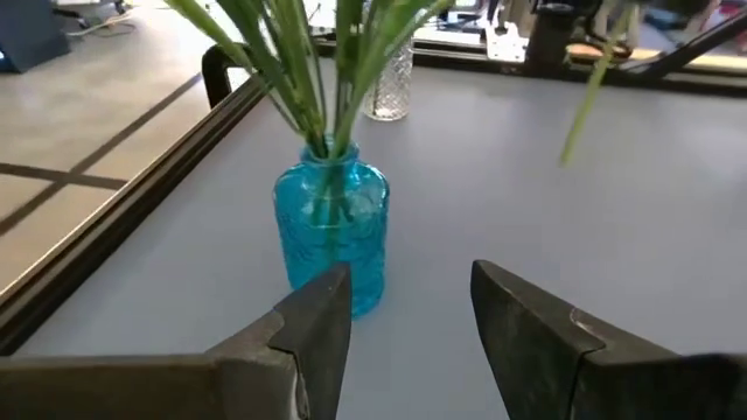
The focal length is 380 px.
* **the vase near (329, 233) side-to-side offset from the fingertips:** left by 3 centimetres
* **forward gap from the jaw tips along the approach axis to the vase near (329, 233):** 8 centimetres
